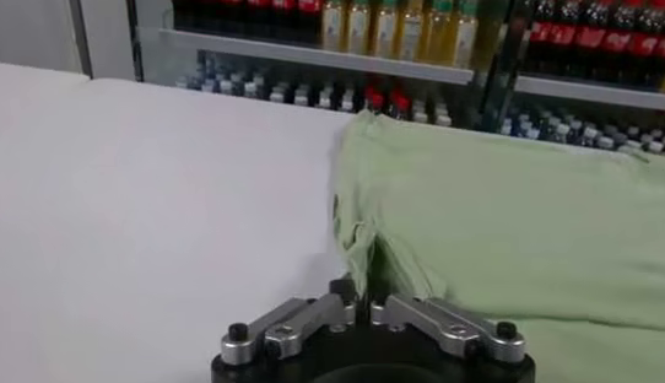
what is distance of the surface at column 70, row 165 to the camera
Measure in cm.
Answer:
Approximately 31.6 cm.
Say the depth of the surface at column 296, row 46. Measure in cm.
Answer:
110.1 cm.
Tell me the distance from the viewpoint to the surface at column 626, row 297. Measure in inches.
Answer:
Close to 9.6 in.
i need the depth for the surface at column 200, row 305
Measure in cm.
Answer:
Roughly 21.6 cm from the viewpoint.
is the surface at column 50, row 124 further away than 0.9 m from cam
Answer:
nope
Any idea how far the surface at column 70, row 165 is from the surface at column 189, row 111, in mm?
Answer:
approx 141 mm
